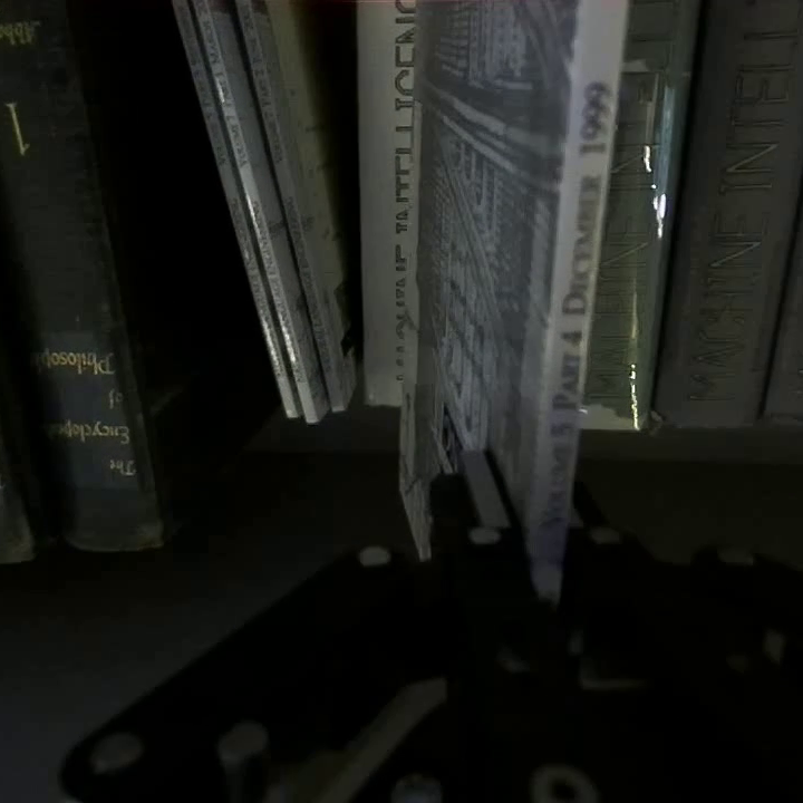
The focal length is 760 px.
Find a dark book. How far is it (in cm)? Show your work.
Location: (763, 37)
Edges: (680, 203), (794, 218)
Apparent size = sqrt((794 - 680)^2 + (218 - 203)^2) = 115 px
Actual size ≈ 4.2 cm
Depth = focal length * actual size / apparent size = 760 * 4.2 / 115 = 27.8 cm
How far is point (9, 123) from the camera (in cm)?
24.1
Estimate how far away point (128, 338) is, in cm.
26.8
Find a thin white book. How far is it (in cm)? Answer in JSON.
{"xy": [381, 204], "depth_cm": 31.2}
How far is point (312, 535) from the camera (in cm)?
43.4
